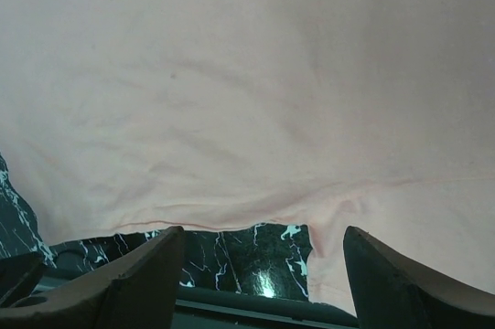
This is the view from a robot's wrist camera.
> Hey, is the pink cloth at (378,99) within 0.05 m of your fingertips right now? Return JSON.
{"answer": false}
